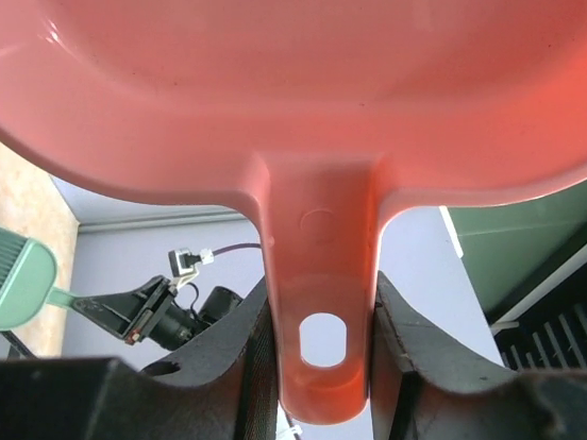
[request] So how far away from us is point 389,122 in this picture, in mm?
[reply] 108 millimeters or so.
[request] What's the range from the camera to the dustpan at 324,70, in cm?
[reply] Looks like 11.0 centimeters.
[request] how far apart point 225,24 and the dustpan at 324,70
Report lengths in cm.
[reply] It's about 2.5 centimeters.
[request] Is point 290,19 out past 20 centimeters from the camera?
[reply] No.
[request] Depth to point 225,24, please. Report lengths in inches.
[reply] About 4.3 inches.
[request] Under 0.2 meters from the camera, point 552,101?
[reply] Yes.
